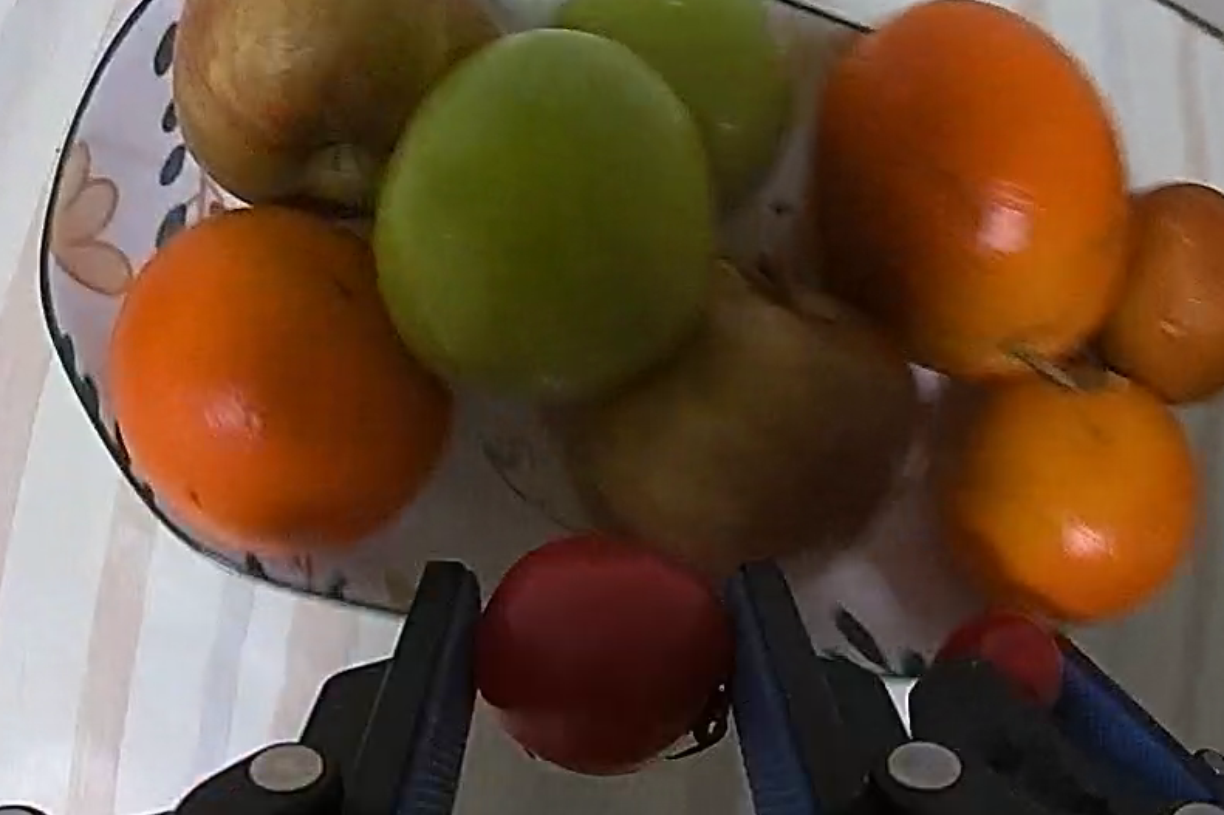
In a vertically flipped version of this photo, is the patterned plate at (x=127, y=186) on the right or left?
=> left
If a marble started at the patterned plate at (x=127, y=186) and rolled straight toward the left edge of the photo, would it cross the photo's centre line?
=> no
